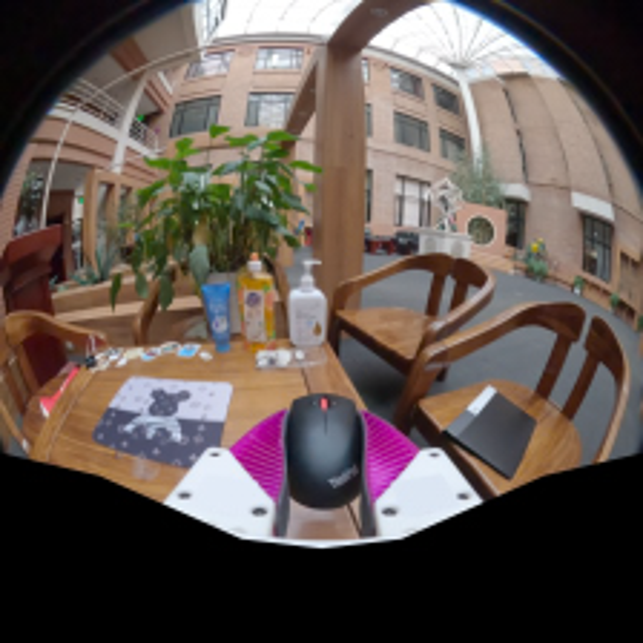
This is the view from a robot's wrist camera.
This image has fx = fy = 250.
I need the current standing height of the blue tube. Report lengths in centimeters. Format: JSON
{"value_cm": 15.2}
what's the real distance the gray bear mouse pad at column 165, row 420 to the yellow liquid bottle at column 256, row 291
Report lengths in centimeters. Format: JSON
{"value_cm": 32.2}
